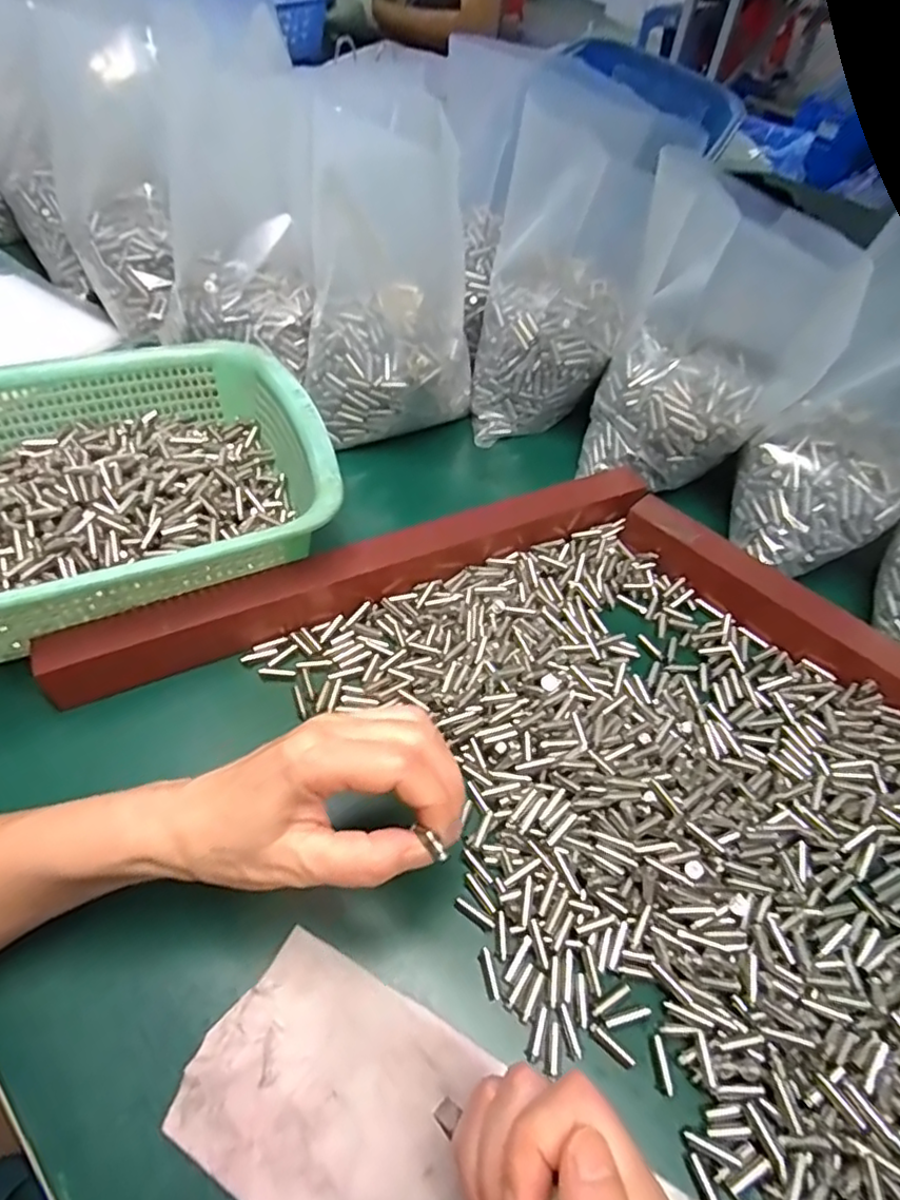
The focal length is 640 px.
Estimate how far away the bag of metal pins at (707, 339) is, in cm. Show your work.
Edge pixels: (740, 180), (654, 491)
Real span ≈ 22.7 cm
Apparent span = √((740 - 654)² + (491 - 180)²) = 323 px
Distance from the camera = focal length × real span / apparent span = 640 × 22.7 / 323 = 45.0 cm
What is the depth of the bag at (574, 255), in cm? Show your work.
Edge pixels: (633, 93), (476, 444)
Real span ≈ 30.2 cm
Apparent span = √((633 - 476)² + (444 - 93)²) = 385 px
Distance from the camera = focal length × real span / apparent span = 640 × 30.2 / 385 = 50.2 cm
